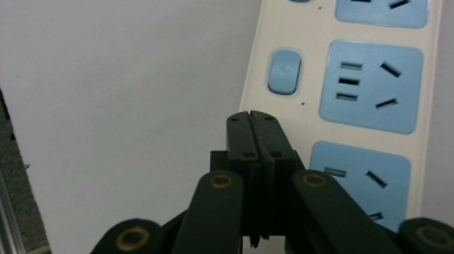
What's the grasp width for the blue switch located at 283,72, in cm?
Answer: about 1.2cm
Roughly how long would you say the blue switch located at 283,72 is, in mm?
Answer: about 18mm
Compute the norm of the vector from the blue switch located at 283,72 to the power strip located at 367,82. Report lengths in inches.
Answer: about 1.3in
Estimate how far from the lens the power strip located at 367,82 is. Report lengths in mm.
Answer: about 108mm
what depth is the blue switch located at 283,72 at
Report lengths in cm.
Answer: about 11.4cm
